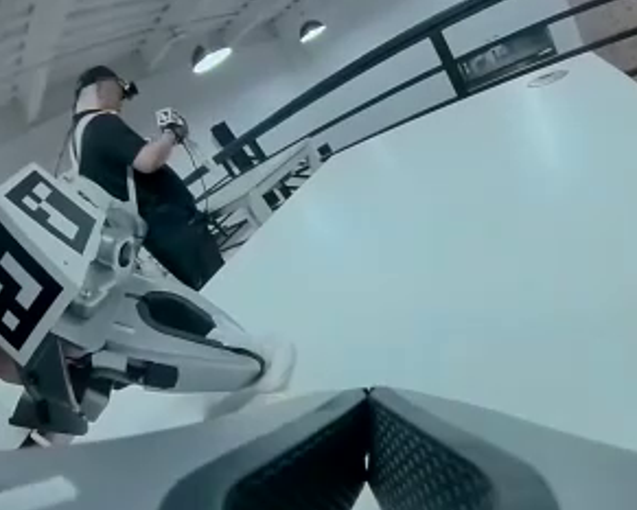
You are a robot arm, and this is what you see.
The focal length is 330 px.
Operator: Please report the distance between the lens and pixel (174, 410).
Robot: Looks like 0.282 m.
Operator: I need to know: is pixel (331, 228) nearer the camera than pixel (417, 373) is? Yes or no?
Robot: No.
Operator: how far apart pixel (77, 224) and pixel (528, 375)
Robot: ~0.249 m
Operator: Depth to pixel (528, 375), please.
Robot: Estimated at 0.120 m.
